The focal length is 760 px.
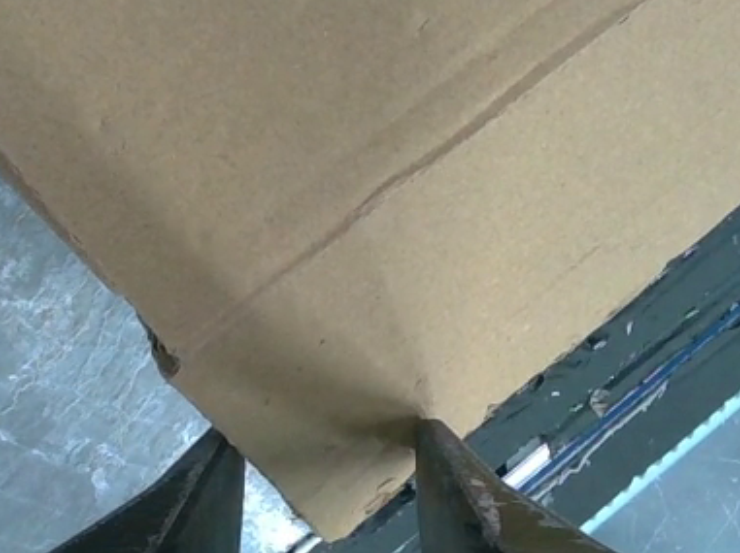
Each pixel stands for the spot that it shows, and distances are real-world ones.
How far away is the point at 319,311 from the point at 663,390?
0.929 feet

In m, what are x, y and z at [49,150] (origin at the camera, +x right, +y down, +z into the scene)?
(-0.042, -0.016, 0.098)

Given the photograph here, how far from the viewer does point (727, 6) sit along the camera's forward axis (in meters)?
0.14

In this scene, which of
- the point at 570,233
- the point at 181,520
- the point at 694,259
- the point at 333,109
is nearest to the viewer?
the point at 181,520

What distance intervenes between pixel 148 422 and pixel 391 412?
131 millimetres

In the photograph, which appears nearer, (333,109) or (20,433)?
(333,109)

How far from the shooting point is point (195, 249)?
0.11m

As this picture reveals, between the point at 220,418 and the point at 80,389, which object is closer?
the point at 220,418

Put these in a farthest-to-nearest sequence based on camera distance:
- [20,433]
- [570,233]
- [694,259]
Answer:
[694,259] → [20,433] → [570,233]

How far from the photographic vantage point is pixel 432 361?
13.9 cm

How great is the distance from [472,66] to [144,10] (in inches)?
1.97

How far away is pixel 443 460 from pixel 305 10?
0.07 metres

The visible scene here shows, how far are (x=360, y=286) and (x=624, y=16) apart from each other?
0.206 ft

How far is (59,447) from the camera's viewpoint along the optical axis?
23.2 centimetres

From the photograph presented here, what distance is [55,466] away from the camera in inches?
9.19

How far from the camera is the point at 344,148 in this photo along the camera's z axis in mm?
116

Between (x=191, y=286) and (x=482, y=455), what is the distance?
23.8 centimetres

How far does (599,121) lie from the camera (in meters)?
0.14

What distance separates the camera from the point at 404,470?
0.15 meters

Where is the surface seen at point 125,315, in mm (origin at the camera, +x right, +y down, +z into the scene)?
(-74, 12, 225)

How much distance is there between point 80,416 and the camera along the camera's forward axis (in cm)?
23.1

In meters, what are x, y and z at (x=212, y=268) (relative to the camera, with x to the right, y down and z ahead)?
(-0.023, -0.001, 0.112)
